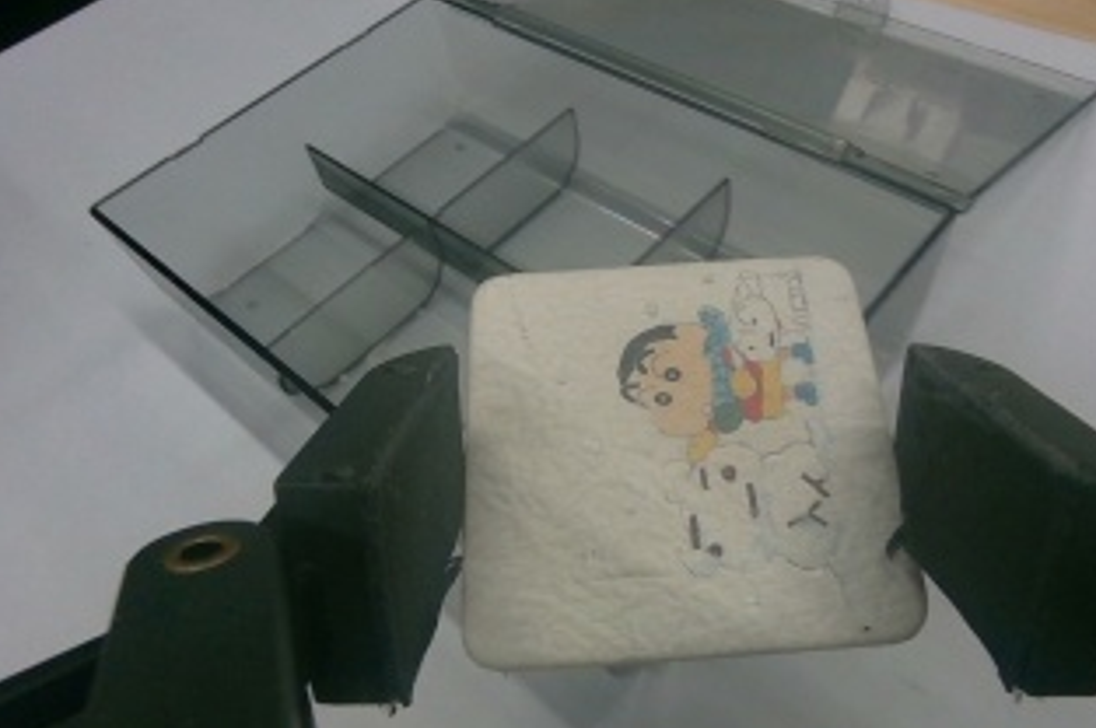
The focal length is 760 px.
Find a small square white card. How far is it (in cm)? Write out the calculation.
Pixel: (684, 488)
Edge pixels: (469, 475), (891, 449)
Size in pixels = sqrt((891 - 469)^2 + (475 - 449)^2) = 423 px
Actual size: about 5.2 cm
Distance from the camera = focal length * actual size / size in pixels = 760 * 5.2 / 423 = 9.3 cm
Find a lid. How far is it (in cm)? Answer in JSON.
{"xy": [901, 103], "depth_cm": 25.8}
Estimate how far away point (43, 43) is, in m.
0.34
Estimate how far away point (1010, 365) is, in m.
0.20
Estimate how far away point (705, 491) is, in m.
0.09
